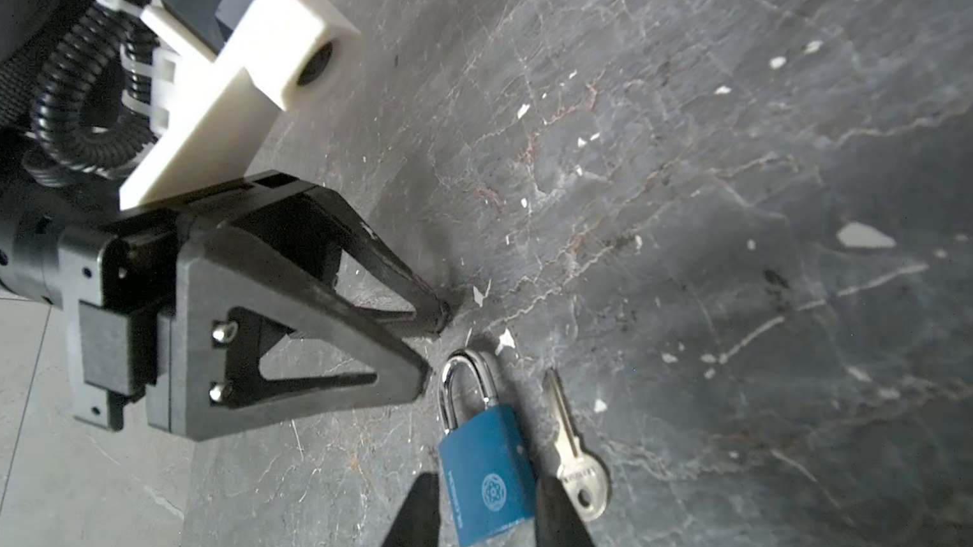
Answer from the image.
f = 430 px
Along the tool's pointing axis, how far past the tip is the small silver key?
In the pointing direction, the distance still to close between the jaws and the small silver key is 2.7 cm.
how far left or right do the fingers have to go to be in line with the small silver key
In the left-right direction, the small silver key is displaced from the claw by 3.0 cm to the right.
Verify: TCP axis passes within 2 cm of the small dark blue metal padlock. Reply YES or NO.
NO
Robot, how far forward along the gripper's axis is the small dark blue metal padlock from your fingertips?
For the fingertips to be even with the small dark blue metal padlock, the arm must advance 3.6 cm.
